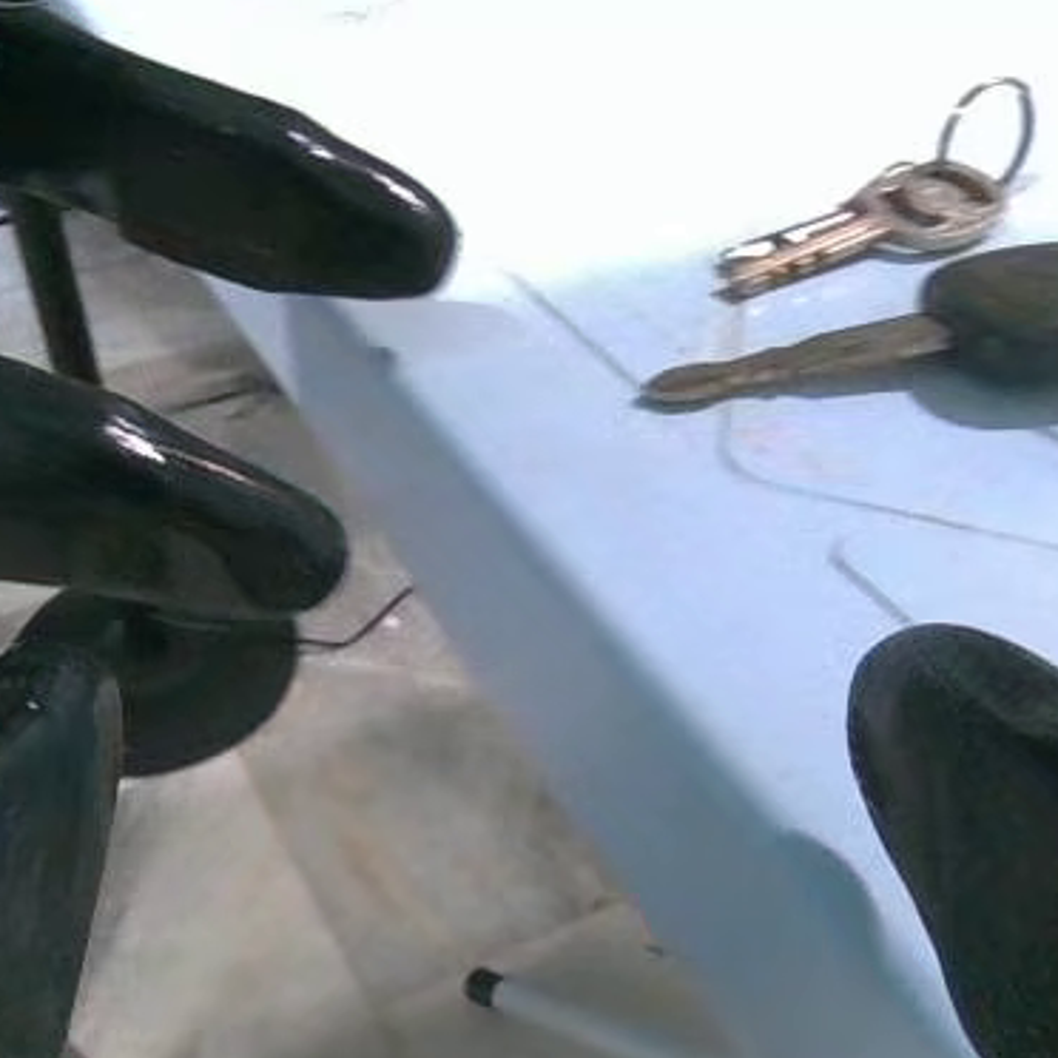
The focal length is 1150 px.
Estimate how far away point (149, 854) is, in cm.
101.0
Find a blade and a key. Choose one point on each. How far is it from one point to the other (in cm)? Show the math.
Blade: at (902, 337), depth: about 17.7 cm
Key: at (939, 206), depth: about 20.5 cm
Difference in the image plane: about 3.6 cm
Depth difference = 20.5 - 17.7 = 2.8 cm
Distance = sqrt(difference in the image plane^2 + depth difference^2) = sqrt(3.6^2 + 2.8^2) = 4.6 cm
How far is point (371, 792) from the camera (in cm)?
104.7
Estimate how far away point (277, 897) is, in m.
0.971
